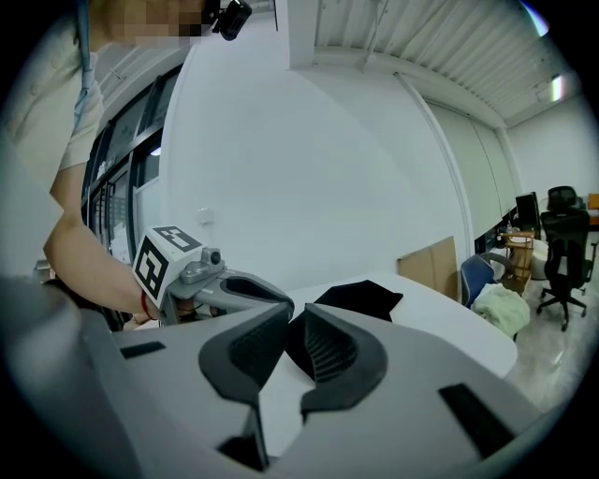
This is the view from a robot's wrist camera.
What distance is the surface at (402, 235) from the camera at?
Roughly 30.8 inches.
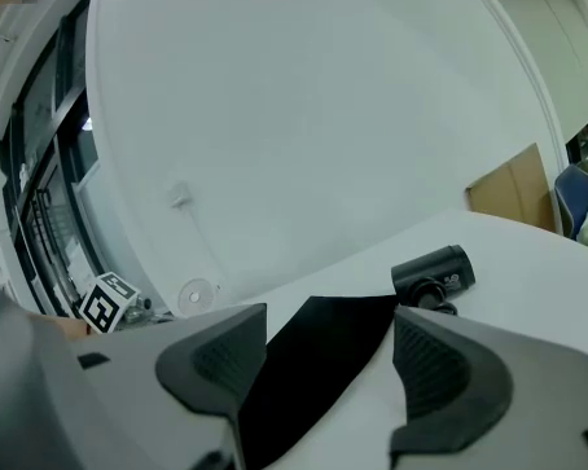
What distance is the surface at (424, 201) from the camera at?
Roughly 25.8 inches.
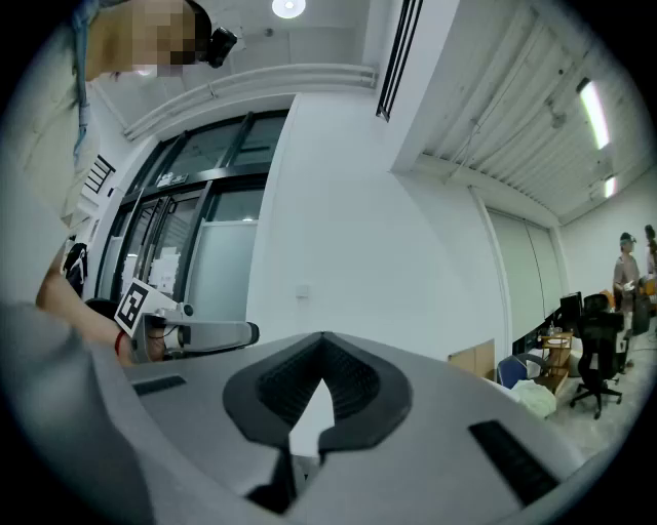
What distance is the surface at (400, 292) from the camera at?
Roughly 40.5 inches.
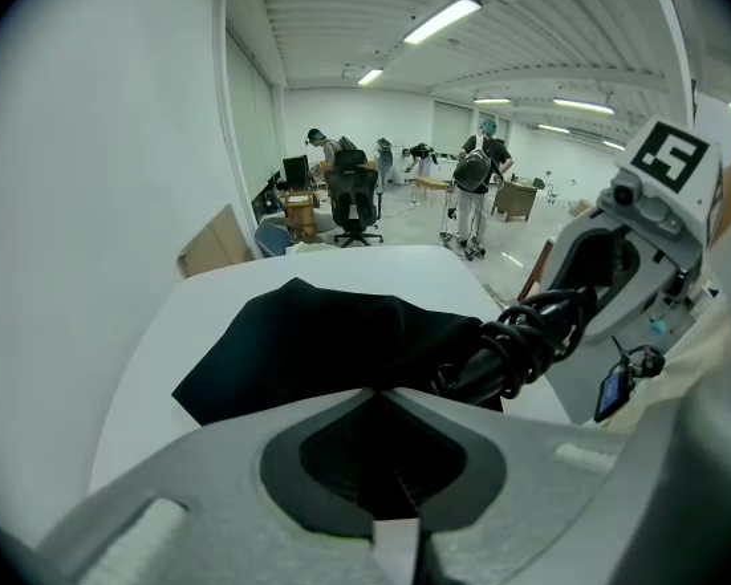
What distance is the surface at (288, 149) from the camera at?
Roughly 149.1 inches.
